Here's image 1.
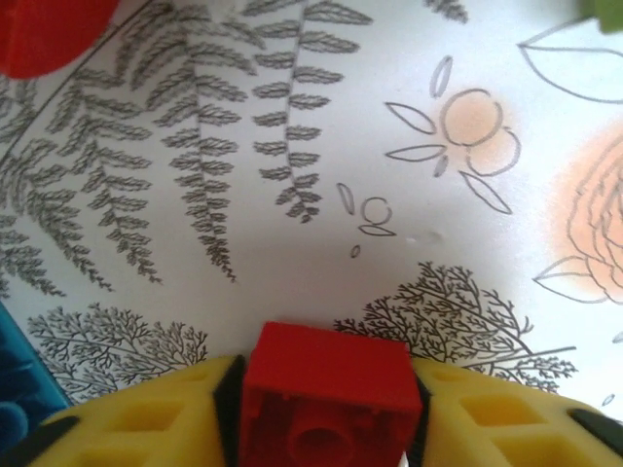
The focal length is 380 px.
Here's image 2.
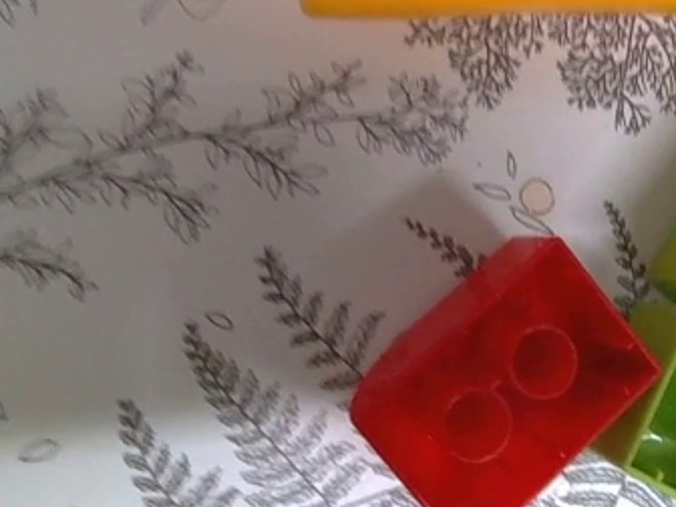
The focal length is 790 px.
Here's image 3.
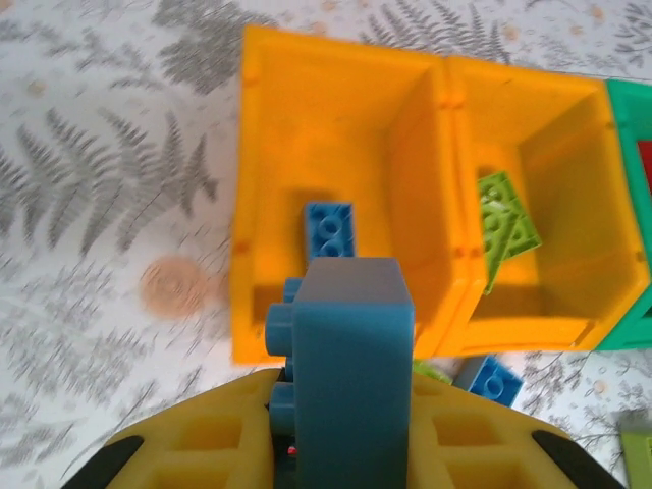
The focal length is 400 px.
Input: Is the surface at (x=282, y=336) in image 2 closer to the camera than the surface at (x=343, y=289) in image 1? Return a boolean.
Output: False
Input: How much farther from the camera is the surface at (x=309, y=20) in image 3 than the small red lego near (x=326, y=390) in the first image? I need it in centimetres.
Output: 24.7
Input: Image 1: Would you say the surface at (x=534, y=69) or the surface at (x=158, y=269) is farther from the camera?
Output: surface at (x=158, y=269)
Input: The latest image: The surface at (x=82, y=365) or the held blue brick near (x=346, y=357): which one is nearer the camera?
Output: held blue brick near (x=346, y=357)
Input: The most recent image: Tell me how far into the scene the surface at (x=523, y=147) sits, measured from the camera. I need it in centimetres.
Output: 32.5
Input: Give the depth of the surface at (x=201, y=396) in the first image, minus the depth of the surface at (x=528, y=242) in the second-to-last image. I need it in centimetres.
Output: -7.1
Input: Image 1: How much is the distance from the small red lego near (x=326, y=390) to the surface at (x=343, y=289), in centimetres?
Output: 2.2
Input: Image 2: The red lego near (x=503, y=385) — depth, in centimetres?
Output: 13.8
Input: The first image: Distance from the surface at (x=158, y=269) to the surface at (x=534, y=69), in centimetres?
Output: 8.6
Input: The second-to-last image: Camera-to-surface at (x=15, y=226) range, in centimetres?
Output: 14.3
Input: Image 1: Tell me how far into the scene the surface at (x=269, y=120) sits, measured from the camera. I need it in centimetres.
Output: 7.3
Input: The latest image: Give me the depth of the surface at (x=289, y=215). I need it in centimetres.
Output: 27.1
